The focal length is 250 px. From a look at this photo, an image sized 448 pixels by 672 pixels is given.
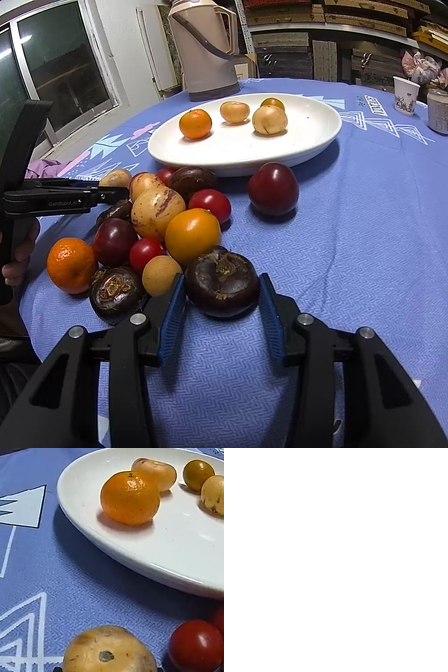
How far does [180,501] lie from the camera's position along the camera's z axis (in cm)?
25.3

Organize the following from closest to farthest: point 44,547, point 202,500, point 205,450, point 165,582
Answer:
point 165,582
point 44,547
point 202,500
point 205,450

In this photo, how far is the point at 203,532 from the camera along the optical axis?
215mm

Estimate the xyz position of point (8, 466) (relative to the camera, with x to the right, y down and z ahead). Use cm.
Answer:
(-15.6, -15.3, 34.4)

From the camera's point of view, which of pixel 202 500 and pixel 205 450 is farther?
pixel 205 450

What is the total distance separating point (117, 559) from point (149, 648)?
0.185 ft

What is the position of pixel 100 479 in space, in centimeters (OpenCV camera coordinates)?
(-1.2, -8.8, 25.9)

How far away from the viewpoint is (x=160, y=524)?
217 mm

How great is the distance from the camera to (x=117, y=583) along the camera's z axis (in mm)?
171

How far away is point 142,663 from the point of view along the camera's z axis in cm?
9.6

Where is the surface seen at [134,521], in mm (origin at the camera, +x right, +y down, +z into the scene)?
(18, -30, 194)

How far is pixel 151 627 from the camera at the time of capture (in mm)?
146

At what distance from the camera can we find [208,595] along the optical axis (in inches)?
5.32

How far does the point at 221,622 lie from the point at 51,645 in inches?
3.85

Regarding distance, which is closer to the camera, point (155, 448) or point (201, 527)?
point (201, 527)

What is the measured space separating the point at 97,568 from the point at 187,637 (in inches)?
3.43

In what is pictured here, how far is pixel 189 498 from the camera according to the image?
26.0 cm

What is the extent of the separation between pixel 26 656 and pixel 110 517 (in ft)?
0.414

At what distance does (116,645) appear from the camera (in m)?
0.102

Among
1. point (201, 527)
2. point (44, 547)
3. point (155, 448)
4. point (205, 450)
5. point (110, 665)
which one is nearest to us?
point (110, 665)

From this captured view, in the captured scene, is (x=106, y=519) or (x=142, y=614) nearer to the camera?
(x=142, y=614)

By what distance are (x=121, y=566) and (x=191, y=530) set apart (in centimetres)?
7.9

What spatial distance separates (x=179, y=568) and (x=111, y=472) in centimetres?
15.4
